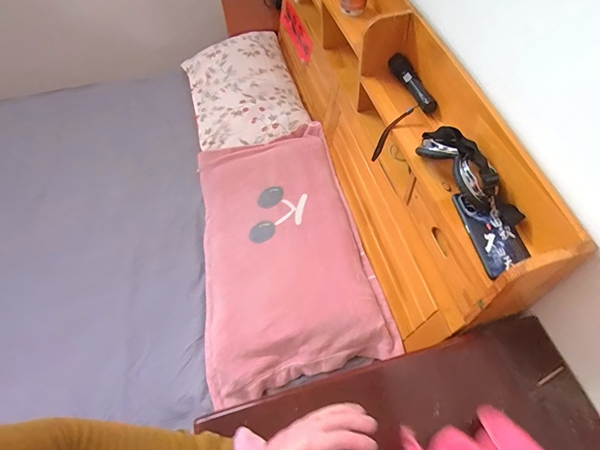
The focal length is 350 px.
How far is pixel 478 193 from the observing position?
553 mm

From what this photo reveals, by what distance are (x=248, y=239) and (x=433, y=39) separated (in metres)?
0.676

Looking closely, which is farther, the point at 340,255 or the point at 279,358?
the point at 340,255

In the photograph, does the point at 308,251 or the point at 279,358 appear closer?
the point at 279,358

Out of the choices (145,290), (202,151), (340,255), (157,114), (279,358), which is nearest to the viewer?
(279,358)

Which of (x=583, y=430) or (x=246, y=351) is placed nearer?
(x=583, y=430)

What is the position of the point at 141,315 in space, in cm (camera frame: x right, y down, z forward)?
(-45.0, 25.9, 103.0)

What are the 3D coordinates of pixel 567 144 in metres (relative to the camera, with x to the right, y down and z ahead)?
(1.152, -0.348, 1.422)

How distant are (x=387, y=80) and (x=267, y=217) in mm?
501

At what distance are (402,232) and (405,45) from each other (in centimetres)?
43.4

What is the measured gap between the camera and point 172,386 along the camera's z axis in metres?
0.879

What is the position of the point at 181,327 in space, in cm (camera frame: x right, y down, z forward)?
(-32.0, 27.8, 97.4)

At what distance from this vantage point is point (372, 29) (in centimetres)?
74.2

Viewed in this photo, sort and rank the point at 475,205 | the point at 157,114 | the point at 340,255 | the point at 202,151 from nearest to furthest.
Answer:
the point at 475,205 < the point at 340,255 < the point at 202,151 < the point at 157,114

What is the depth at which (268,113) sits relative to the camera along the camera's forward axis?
124.7cm

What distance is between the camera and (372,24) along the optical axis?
0.735m

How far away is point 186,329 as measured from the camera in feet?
3.163

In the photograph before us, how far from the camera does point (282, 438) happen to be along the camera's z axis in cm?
44.1

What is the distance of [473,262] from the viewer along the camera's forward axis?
21.23 inches

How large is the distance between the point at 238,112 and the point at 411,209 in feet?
2.721

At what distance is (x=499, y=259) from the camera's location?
509mm

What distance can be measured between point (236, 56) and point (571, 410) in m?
1.527

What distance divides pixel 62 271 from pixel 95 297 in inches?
13.34
